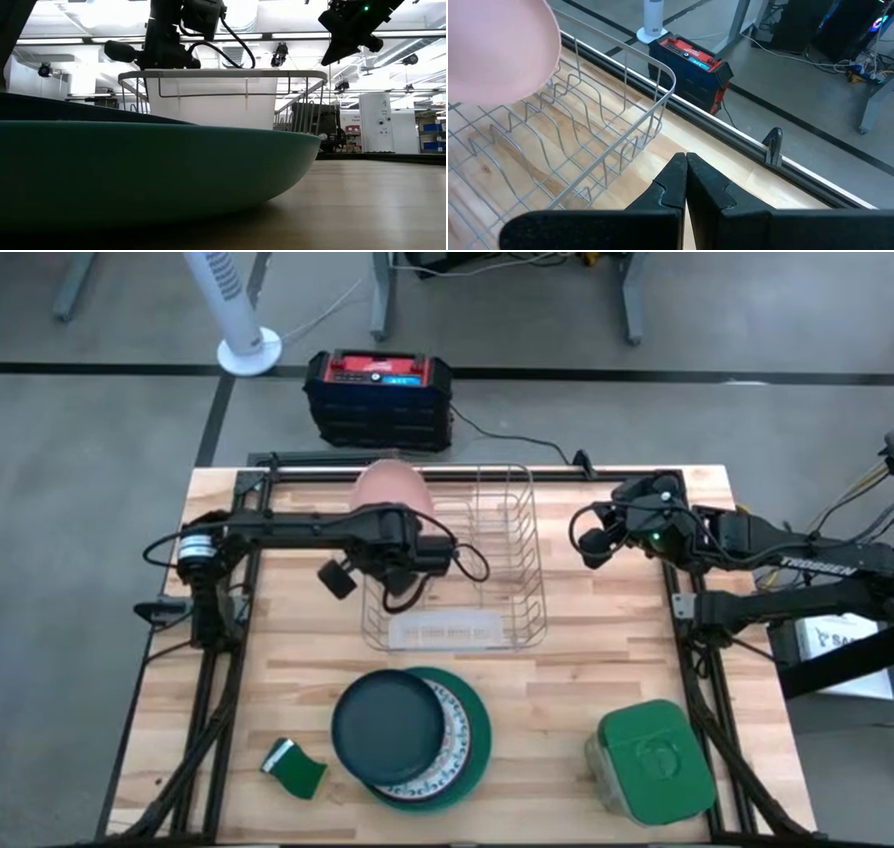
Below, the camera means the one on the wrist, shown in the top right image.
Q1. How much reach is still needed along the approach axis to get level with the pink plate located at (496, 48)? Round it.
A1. 19cm.

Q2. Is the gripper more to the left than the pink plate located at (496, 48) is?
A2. no

